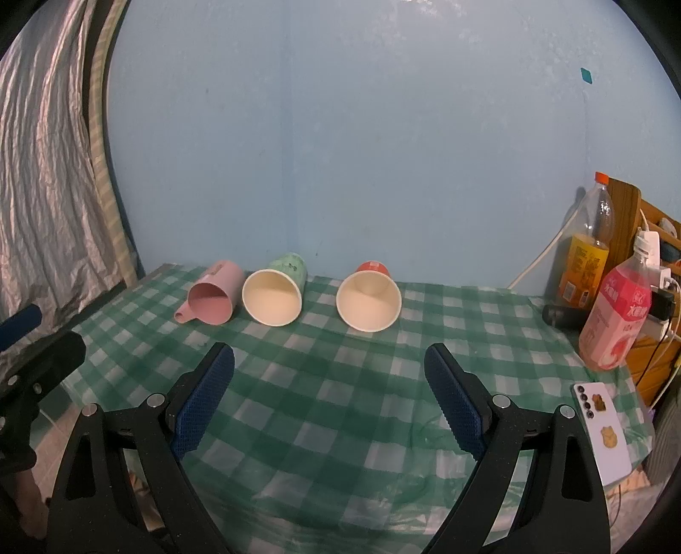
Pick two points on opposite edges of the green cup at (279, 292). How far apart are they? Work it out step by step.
Actual span ~ 8.4 cm
Endpoints: (264, 268), (295, 318)
Apparent span = sqrt((295 - 264)**2 + (318 - 268)**2) = 59 px
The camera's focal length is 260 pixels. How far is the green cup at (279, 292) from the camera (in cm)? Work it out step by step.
Depth = focal length * actual span / apparent span = 260 * 8.4 / 59 = 37.0 cm
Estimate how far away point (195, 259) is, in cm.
56.7
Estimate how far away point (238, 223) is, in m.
0.500
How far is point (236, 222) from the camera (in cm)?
50.0
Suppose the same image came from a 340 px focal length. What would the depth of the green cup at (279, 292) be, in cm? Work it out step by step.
Depth = focal length * actual span / apparent span = 340 * 8.4 / 59 = 48.4 cm
